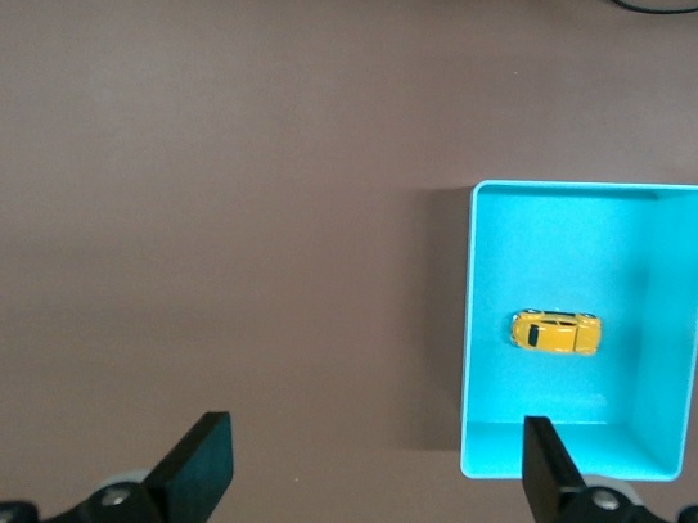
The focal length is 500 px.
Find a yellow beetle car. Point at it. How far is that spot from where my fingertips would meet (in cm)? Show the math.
Where the fingertips would meet: at (381, 427), depth ~ 16.4 cm
Yellow beetle car: at (544, 330), depth ~ 56.4 cm
Forward = object depth - fingertip depth = 56.4 - 16.4 = 40.0 cm
Right of the fingertips ~ 15.8 cm
Down from the fingertips ~ 3.6 cm
Distance = sqrt(forward**2 + right**2 + down**2) = sqrt(40.0**2 + 15.8**2 + 3.6**2) = 43.2 cm
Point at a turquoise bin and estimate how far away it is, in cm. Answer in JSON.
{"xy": [612, 251], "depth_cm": 59.6}
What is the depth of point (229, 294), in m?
0.599
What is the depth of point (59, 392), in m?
0.619
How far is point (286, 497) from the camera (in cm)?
64.2
